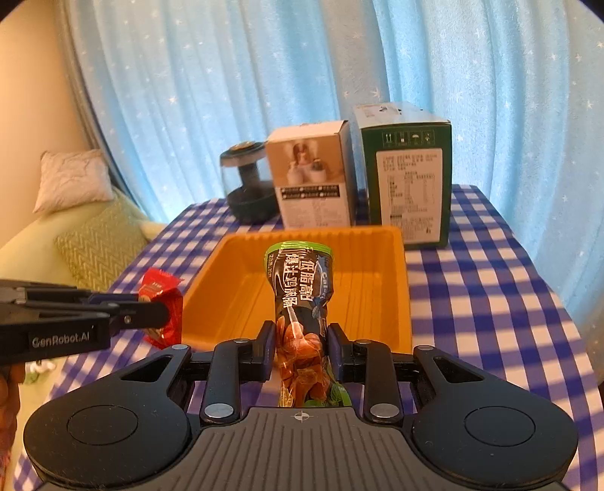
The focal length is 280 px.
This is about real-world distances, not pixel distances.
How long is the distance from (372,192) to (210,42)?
73.0cm

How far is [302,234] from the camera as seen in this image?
1.336ft

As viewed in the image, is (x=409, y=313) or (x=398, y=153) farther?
(x=398, y=153)

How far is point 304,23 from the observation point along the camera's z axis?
0.566m

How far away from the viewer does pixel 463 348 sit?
28.2 centimetres

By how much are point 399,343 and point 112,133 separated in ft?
4.903

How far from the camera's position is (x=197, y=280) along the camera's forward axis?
1.215 ft

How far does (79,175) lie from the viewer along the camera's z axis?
101.8 centimetres

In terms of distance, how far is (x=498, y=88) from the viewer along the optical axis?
1.497 feet

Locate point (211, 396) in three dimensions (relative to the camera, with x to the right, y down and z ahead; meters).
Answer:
(-0.023, 0.034, 0.062)

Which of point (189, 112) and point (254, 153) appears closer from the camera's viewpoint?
point (254, 153)

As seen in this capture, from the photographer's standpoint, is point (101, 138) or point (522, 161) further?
point (101, 138)

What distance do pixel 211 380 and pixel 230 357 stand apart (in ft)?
0.050

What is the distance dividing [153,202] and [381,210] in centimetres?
127.2

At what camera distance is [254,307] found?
403 millimetres

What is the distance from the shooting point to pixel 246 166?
0.559 metres

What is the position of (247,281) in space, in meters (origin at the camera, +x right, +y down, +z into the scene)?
(-0.088, 0.032, 0.450)

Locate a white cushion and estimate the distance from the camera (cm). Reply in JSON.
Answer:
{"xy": [72, 181], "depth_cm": 98.4}
